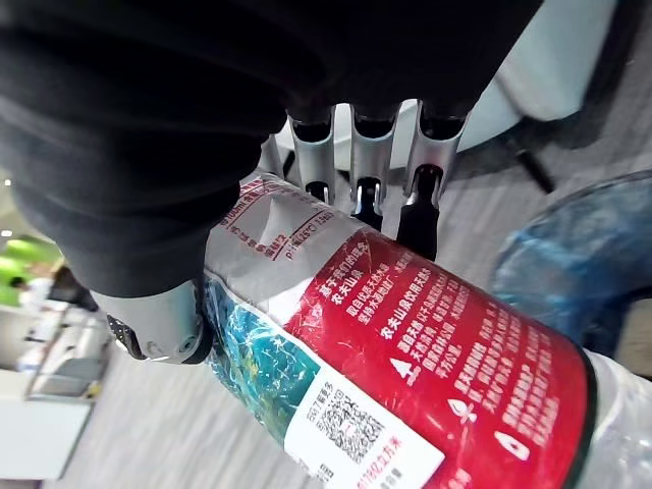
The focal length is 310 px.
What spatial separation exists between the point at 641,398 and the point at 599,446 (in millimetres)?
19

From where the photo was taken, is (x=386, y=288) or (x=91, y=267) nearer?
(x=91, y=267)

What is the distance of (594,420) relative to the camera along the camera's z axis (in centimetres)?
7.1

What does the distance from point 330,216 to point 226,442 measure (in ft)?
3.754

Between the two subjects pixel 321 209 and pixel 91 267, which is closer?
pixel 91 267

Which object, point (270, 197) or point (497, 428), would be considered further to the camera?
point (270, 197)

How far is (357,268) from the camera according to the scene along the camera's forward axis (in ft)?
0.276

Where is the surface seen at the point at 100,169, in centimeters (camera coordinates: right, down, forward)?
(-3.3, -1.3, 4.7)

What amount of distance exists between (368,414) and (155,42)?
8.0cm

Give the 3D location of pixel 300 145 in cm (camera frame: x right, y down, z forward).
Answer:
(-0.6, -4.2, 11.7)

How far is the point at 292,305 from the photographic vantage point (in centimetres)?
8.2

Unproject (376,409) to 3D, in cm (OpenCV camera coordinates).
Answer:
(1.4, 3.7, 7.3)

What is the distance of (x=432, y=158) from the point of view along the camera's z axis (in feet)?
0.392

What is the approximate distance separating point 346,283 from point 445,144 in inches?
2.65

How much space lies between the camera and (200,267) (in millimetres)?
78

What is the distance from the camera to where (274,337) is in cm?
8.1

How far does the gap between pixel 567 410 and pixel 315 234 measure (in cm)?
7.6

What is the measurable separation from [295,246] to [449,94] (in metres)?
0.052

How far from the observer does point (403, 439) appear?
7.0 cm

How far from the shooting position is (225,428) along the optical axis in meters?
1.042

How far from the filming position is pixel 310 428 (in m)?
0.078
